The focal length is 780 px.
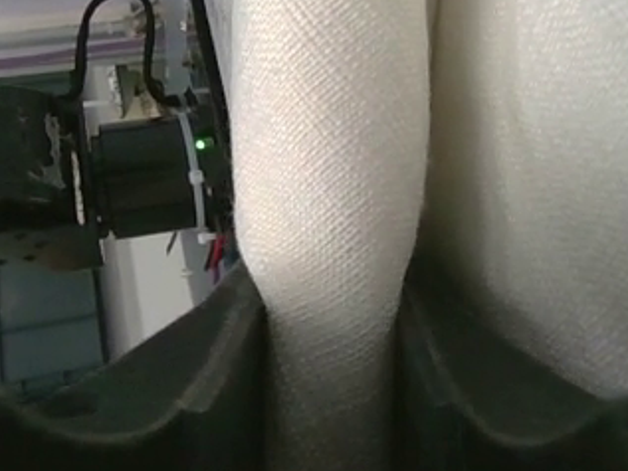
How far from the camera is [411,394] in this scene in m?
0.096

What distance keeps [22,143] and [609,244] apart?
33.0 cm

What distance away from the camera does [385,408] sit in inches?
4.64

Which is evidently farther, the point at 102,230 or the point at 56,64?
the point at 56,64

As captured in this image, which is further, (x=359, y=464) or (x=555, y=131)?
(x=359, y=464)

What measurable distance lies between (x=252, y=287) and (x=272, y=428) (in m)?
0.020

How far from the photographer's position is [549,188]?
0.333ft

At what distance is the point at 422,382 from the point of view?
3.38 inches

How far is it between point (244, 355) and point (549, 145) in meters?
0.047

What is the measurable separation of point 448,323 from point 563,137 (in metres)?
0.028

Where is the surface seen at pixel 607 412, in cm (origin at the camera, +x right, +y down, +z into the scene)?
(1.4, 0.8, 3.7)

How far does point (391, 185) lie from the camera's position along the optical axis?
0.109 metres

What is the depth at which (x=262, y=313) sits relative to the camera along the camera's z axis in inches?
4.45

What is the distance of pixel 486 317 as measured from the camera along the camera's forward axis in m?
0.129

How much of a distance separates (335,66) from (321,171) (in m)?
0.014

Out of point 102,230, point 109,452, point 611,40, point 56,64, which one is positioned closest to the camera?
point 109,452

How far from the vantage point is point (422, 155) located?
11.4 centimetres

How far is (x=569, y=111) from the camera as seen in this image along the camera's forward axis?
95 millimetres

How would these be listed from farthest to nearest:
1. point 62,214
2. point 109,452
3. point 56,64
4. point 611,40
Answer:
point 56,64 > point 62,214 > point 611,40 > point 109,452

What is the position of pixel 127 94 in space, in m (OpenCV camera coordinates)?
(-0.176, -0.134, 0.731)

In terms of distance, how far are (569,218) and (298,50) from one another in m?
0.041

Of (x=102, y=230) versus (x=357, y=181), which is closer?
(x=357, y=181)

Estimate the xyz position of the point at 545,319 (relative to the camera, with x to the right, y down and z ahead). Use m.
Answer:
(0.032, 0.011, 0.108)
